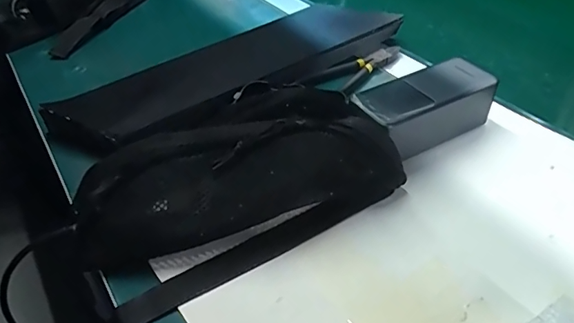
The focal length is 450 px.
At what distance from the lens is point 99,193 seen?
0.338 m

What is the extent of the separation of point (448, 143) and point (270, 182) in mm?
170

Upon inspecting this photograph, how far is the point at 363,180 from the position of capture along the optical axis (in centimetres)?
36.3

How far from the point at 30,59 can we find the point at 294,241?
479mm

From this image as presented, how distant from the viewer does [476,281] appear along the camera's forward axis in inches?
12.14

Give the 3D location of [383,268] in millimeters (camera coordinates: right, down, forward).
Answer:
(69, 77, 319)

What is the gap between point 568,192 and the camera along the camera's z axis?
0.359 m

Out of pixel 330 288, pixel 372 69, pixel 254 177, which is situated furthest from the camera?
pixel 372 69

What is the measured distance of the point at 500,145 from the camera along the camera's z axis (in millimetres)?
400

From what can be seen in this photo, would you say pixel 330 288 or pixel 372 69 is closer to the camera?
pixel 330 288

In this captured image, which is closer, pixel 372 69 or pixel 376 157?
pixel 376 157

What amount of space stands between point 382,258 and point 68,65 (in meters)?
0.466

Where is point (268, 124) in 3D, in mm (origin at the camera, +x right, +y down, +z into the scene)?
(-15, -30, 363)

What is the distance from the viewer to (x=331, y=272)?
32.2cm

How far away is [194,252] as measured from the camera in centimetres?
34.4

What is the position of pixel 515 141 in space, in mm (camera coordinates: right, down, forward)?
(206, -18, 404)

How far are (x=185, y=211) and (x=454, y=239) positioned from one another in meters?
0.204

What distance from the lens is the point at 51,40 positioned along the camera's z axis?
0.634 metres

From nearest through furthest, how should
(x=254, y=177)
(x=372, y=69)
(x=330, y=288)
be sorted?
(x=330, y=288)
(x=254, y=177)
(x=372, y=69)

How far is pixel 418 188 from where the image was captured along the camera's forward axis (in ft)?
1.225

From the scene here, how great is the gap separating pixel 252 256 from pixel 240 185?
0.055 m

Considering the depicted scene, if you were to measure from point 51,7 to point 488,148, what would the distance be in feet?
1.999

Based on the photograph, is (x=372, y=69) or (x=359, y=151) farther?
(x=372, y=69)
